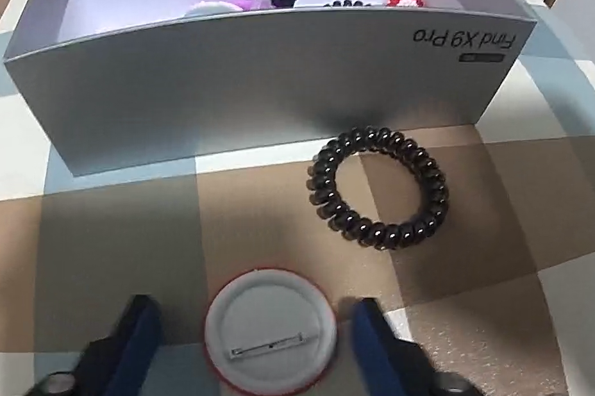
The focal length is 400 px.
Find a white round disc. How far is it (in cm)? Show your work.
Pixel: (270, 326)
Endpoints: (204, 333), (336, 333)
Size in the image = 336 - 204 = 132 px
Actual size ~ 4.1 cm
Depth = focal length * actual size / size in the image = 400 * 4.1 / 132 = 12.4 cm
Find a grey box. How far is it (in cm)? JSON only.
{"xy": [124, 80], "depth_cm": 10.9}
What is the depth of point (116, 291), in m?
0.125
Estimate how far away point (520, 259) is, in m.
0.130
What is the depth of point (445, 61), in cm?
12.2
